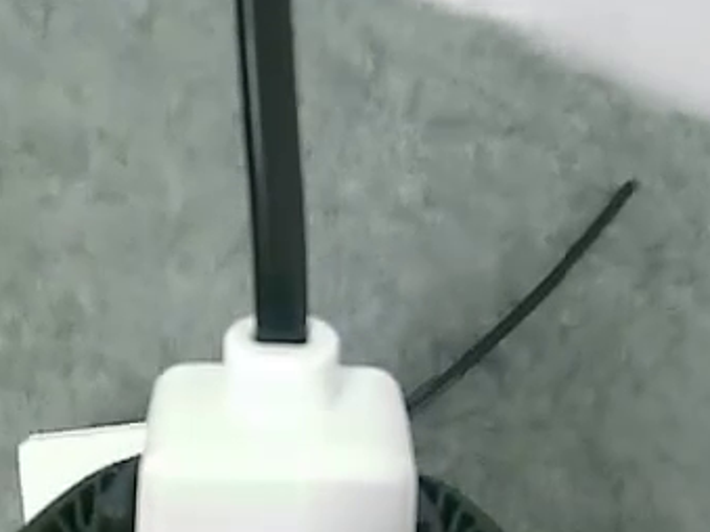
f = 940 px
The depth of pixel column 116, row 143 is 24 cm.
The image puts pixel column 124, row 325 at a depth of 22 cm.
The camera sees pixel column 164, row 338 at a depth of 22 cm.
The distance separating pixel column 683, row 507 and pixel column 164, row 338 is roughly 14 cm.
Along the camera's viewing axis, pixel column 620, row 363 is 25 cm out.
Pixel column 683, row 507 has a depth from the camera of 24 cm.
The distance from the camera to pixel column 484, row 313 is 25 cm.
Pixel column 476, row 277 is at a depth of 25 cm.
